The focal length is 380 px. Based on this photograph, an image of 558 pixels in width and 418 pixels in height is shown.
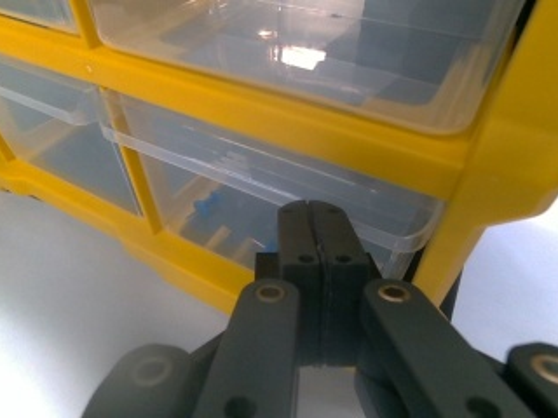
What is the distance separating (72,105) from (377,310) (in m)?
0.134

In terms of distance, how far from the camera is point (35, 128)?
193 millimetres

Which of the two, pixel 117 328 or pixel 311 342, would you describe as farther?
pixel 117 328

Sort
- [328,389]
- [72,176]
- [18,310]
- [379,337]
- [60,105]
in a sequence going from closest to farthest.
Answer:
[379,337]
[60,105]
[328,389]
[18,310]
[72,176]

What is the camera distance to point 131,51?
0.118 m

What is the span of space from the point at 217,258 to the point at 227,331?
0.396 feet

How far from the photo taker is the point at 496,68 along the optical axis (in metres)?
0.072

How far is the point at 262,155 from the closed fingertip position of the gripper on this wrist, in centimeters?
2.8

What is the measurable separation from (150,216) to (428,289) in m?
0.138

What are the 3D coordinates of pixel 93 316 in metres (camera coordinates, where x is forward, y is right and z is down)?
(0.187, -0.093, 0.054)

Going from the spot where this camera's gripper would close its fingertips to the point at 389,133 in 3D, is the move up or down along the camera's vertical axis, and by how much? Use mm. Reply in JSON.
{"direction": "up", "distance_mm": 24}

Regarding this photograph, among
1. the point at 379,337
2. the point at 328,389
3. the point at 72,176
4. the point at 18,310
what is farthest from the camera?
the point at 72,176

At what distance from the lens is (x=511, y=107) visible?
0.068m

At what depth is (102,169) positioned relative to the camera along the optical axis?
0.190m

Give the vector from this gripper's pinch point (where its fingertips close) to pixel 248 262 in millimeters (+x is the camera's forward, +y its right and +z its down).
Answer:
(61, -22, 18)

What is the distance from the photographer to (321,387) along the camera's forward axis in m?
0.165

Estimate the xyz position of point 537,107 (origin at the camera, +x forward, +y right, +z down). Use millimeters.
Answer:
(66, 45, -18)

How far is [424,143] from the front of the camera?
8.7cm

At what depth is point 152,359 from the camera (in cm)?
5.9

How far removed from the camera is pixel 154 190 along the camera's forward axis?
17.3 cm

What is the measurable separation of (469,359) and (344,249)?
0.112 feet

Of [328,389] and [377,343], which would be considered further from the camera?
[328,389]

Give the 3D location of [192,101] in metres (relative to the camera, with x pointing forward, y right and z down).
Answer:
(0.111, -0.025, -0.032)

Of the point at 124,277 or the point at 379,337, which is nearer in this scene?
the point at 379,337

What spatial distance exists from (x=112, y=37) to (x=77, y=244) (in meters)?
0.140

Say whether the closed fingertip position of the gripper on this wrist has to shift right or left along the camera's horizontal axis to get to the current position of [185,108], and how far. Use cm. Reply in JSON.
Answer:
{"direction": "left", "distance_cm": 3.6}

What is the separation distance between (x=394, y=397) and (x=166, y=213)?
0.140 m
